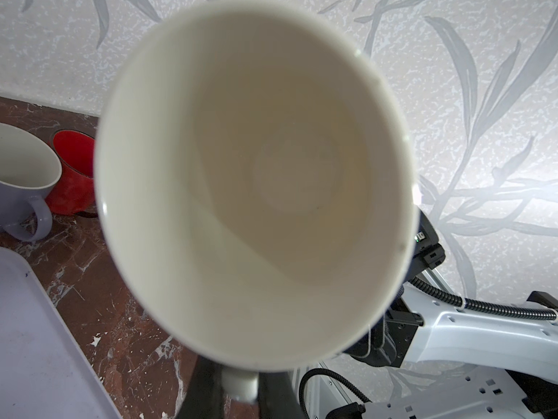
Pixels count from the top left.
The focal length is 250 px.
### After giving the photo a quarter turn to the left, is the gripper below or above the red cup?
Above.

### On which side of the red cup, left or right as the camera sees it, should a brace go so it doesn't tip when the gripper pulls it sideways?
Right.

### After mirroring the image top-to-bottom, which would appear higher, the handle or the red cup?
The handle.

